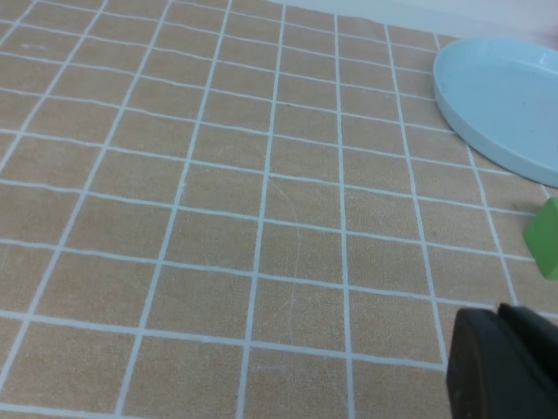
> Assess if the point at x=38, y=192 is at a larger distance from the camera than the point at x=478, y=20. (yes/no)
No.
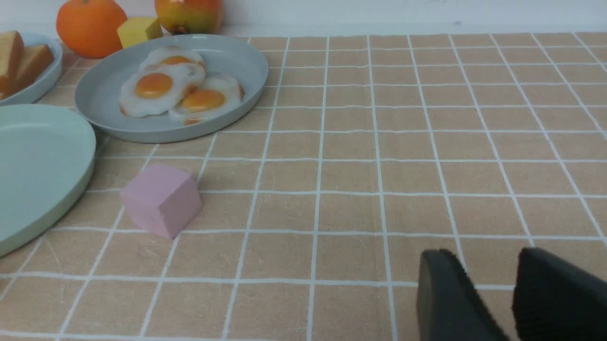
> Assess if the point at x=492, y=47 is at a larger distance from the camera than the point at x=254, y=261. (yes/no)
Yes.
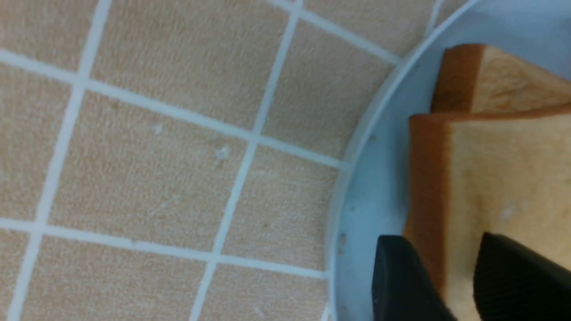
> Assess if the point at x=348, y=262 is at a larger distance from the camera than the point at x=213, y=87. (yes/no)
Yes.
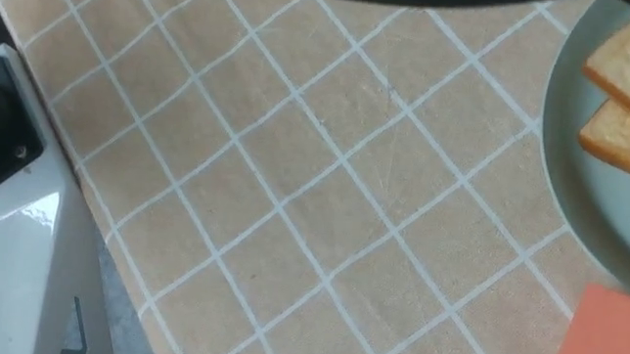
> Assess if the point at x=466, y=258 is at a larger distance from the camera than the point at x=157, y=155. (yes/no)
No.
